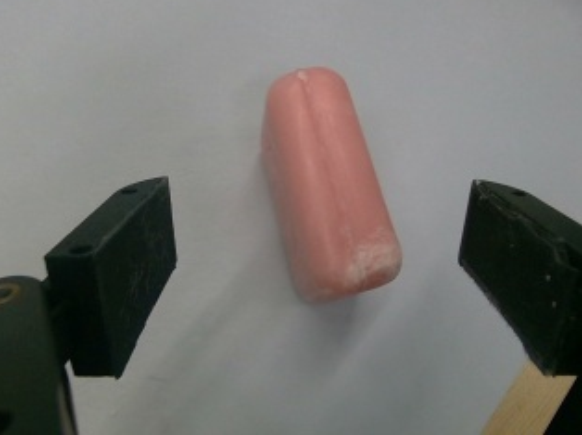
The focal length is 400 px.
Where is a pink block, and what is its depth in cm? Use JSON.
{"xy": [343, 250], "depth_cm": 12.1}
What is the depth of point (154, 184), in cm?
9.9
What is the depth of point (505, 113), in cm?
20.7
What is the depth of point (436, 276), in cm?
17.8
